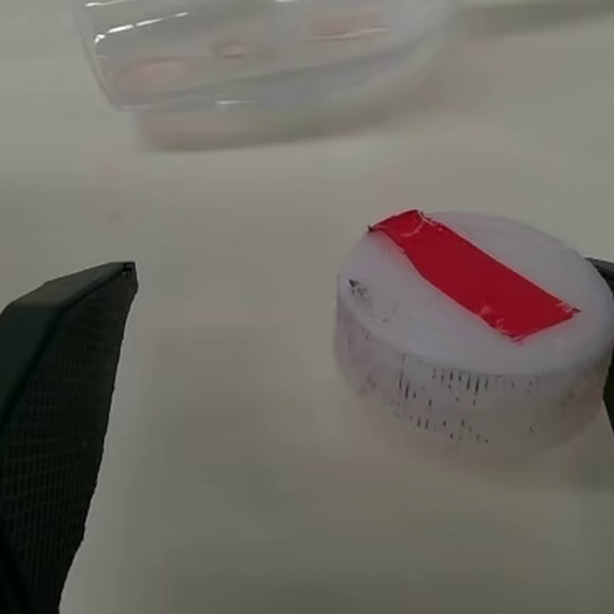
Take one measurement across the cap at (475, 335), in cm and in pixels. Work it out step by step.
Physical span ~ 3.5 cm
Endpoints: (336, 312), (609, 358)
Apparent span = sqrt((609 - 336)**2 + (358 - 312)**2) = 277 px
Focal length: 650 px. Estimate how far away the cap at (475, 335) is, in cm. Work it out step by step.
Depth = focal length * physical span / apparent span = 650 * 3.5 / 277 = 8.2 cm
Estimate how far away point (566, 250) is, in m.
0.092
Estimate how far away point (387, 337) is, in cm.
8.4
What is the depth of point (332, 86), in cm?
18.6
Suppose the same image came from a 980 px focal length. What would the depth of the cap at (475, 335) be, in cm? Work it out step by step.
Depth = focal length * physical span / apparent span = 980 * 3.5 / 277 = 12.4 cm
